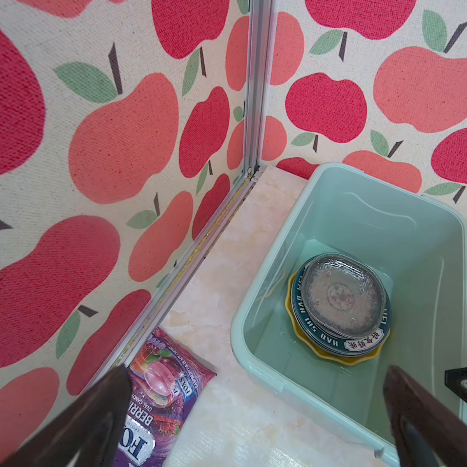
What does the arm have to do, in the gripper's frame, to bring its fingertips to the purple candy bag near (159, 388)?
A) left: 6 in, down: 11 in, forward: 7 in B) right: 6 in, up: 11 in, forward: 7 in C) left: 6 in, up: 11 in, forward: 7 in D) right: 6 in, down: 11 in, forward: 7 in
A
